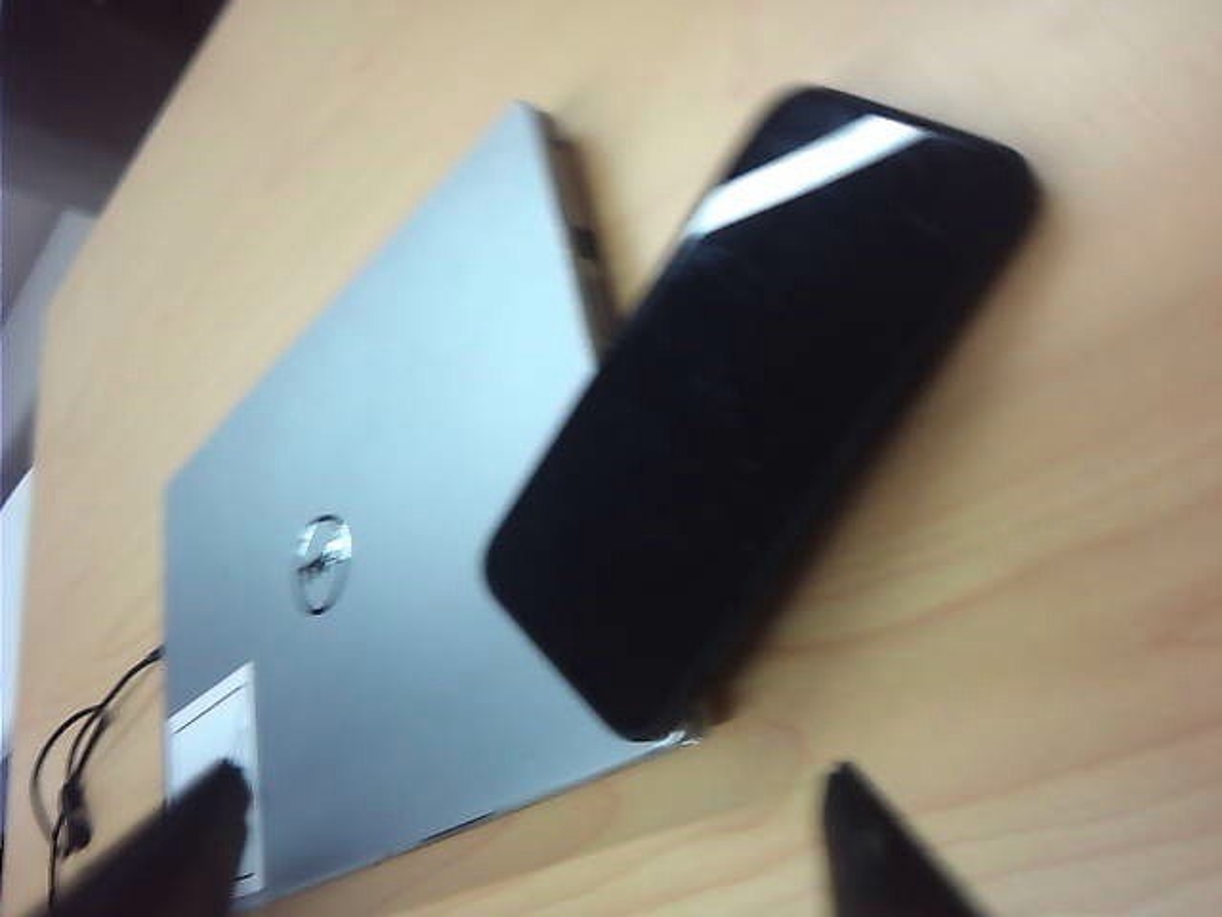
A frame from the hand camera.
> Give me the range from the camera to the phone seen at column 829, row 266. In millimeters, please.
Somewhere near 216 millimeters.
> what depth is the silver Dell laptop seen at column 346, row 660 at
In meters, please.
Estimated at 0.326 meters.
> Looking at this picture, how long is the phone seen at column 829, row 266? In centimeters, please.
My estimate is 16.4 centimeters.
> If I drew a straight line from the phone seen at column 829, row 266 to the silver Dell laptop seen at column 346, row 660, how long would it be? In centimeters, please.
My estimate is 22.6 centimeters.
